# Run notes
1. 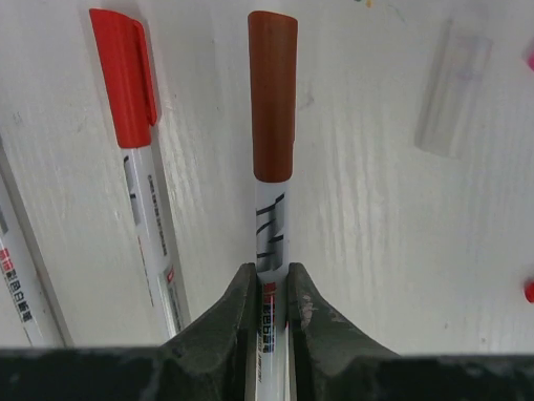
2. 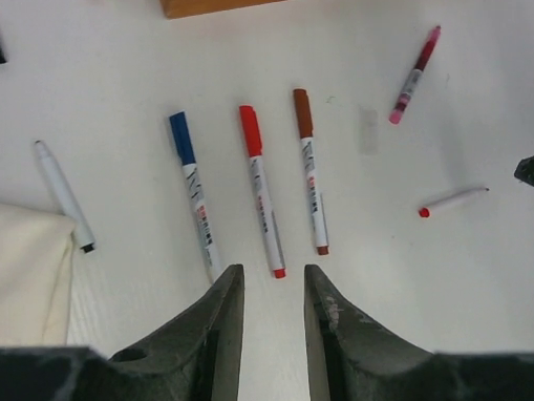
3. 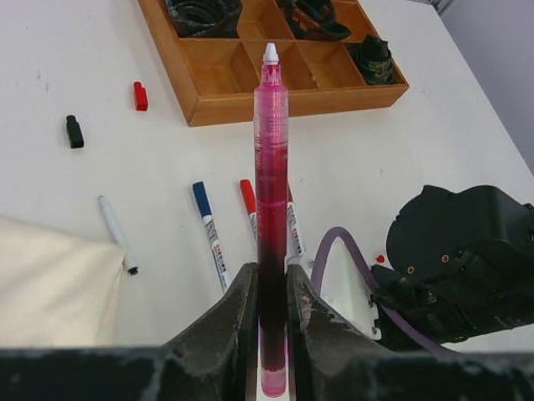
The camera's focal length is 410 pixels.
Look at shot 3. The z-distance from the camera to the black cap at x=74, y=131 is 40.8 cm.
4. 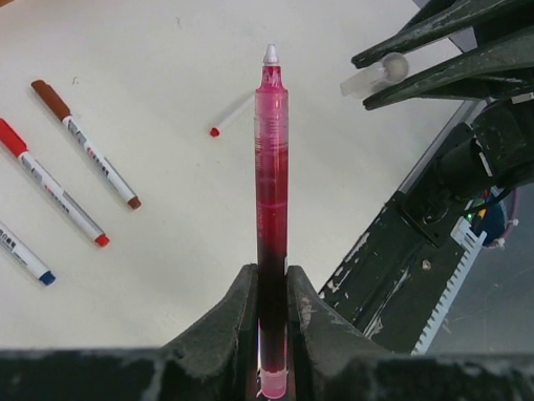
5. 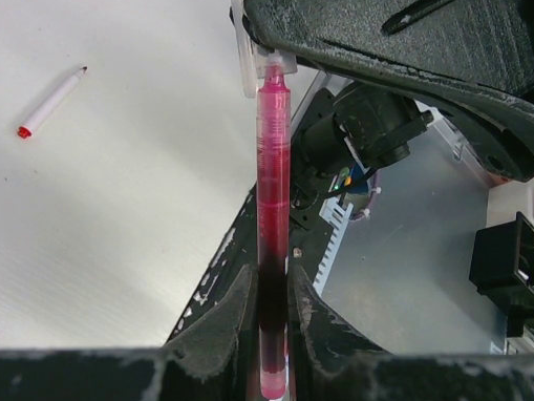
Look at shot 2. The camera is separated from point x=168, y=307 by 30.4 cm.
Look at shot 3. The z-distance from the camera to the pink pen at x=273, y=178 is 11.7 cm.
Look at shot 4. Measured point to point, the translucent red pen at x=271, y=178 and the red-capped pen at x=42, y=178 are 28.7 cm apart.
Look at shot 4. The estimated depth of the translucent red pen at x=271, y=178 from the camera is 11.6 cm.
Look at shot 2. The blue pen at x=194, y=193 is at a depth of 31.1 cm.
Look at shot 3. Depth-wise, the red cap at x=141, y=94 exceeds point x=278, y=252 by 33.7 cm.
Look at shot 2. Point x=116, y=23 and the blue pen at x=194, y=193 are 14.2 cm apart.
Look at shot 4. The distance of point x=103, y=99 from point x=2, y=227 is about 14.7 cm.
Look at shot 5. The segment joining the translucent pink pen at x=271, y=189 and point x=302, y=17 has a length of 4.5 cm.
